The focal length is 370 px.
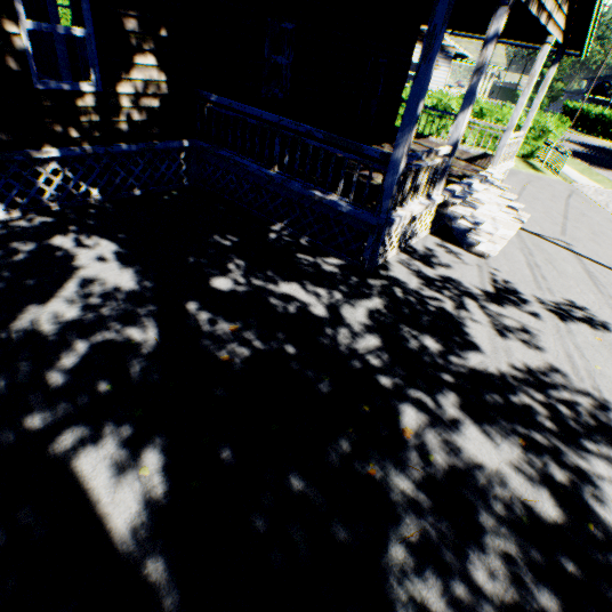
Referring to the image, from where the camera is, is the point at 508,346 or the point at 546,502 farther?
the point at 508,346

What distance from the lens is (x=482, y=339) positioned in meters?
5.68

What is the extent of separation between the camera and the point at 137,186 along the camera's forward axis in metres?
7.97

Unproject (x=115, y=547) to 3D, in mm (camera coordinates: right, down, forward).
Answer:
(-1419, 1812, 2766)

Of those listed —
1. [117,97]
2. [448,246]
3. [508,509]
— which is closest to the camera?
[508,509]

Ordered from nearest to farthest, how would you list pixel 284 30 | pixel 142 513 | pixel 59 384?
1. pixel 142 513
2. pixel 59 384
3. pixel 284 30

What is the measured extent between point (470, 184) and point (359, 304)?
5743mm

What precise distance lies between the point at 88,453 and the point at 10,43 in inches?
234

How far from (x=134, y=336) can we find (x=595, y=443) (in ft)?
19.0

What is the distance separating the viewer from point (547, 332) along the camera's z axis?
6.15 meters

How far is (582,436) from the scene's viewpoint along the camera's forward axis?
14.3ft

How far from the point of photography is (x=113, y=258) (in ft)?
19.4

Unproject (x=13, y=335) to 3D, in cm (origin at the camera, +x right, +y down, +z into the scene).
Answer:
(-335, 34, 431)

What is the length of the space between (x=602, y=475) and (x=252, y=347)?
4273 mm

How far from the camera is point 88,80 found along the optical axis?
10.0 m

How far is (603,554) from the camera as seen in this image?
323 cm

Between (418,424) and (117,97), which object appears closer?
(418,424)

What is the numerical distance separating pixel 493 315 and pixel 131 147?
296 inches

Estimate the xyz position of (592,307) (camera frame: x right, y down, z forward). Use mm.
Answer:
(5785, 36, 7180)

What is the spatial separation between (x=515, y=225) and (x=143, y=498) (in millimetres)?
10809

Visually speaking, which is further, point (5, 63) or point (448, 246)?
point (448, 246)

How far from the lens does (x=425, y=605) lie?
2727mm

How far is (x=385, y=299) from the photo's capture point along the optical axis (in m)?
6.19
